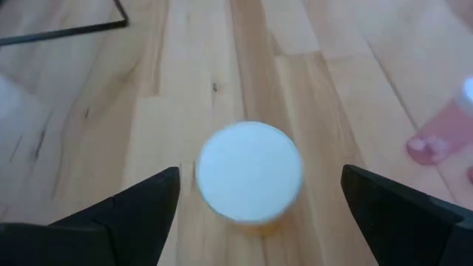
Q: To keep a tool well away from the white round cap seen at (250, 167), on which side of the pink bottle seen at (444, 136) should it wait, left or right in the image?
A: right
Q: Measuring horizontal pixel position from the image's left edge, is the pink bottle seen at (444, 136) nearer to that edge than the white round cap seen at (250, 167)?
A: no
